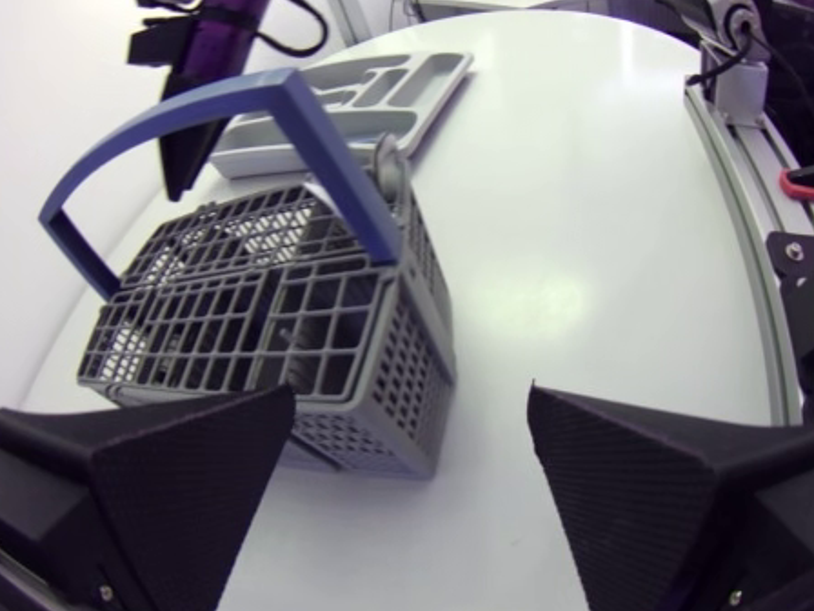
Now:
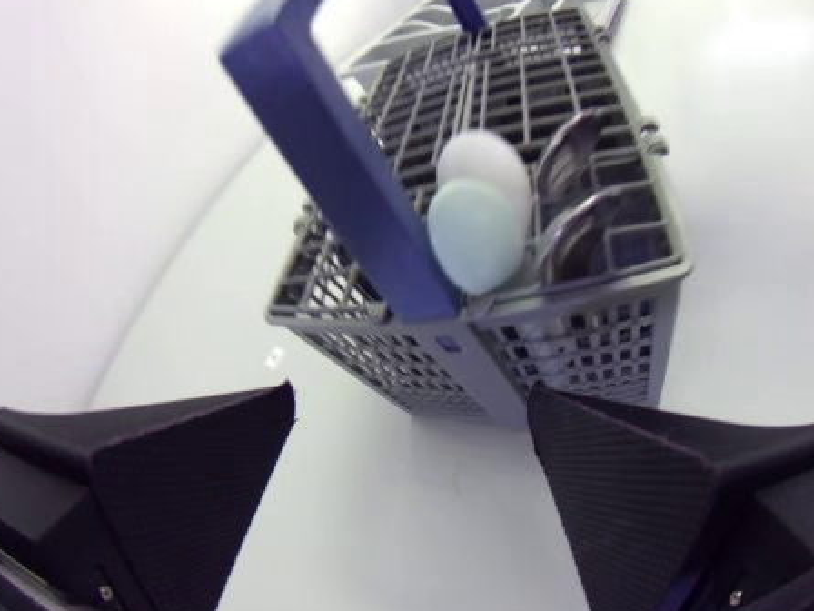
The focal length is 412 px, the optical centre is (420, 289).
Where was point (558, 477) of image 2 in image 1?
on the gripper
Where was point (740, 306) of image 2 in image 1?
[484, 417]
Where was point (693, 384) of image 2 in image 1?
[427, 487]
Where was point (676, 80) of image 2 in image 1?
[489, 172]
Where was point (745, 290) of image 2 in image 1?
[493, 401]
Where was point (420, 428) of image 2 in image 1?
hidden
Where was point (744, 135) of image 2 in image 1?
[538, 232]
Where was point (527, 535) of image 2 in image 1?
[296, 594]
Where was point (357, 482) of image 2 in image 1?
hidden
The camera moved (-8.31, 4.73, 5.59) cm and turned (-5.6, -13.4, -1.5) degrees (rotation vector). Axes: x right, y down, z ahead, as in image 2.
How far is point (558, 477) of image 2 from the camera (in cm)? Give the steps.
Same point in image 1: it moves with the camera, so can't triangulate
Estimated depth ≈ 8.5 cm
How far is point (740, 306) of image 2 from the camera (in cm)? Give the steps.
Same point in image 1: (484, 417)
Lens distortion: too large to triangulate
Estimated depth ≈ 17.8 cm
